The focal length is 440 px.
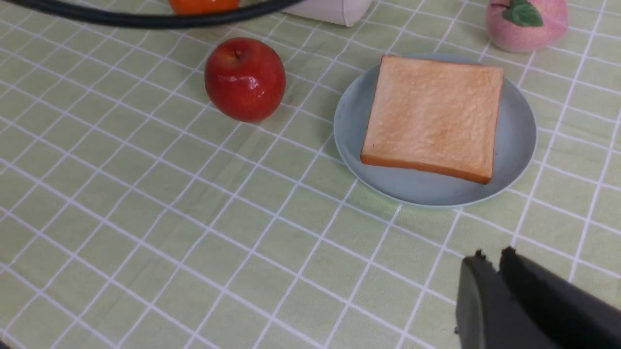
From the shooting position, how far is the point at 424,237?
37.6 centimetres

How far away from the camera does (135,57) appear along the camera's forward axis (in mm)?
549

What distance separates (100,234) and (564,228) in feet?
1.35

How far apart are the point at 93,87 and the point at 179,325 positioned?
326 millimetres

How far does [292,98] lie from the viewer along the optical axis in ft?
1.58

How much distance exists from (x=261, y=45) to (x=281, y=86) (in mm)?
44

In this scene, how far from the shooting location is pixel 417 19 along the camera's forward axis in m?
0.53

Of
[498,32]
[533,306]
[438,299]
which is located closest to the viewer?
[533,306]

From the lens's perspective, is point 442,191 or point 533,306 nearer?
point 533,306

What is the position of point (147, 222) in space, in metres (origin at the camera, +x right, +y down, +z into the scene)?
(-0.162, 0.038, 0.415)

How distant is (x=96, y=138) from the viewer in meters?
0.48

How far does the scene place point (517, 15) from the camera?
1.409ft

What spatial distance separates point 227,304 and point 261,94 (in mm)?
196

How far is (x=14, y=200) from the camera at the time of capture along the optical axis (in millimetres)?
449

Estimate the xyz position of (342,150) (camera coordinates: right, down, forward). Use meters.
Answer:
(0.022, -0.031, 0.419)

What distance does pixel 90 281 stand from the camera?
390 millimetres

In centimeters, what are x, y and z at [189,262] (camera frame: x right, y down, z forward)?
(-11.5, 7.0, 38.8)

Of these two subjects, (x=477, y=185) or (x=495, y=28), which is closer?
(x=477, y=185)

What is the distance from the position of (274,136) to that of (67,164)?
0.22 m

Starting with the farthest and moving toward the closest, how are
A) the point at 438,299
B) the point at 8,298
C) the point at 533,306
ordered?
the point at 8,298
the point at 438,299
the point at 533,306

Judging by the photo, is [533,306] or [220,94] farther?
[220,94]

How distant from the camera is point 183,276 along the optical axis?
0.38 metres

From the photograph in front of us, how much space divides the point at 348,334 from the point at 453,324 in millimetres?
80
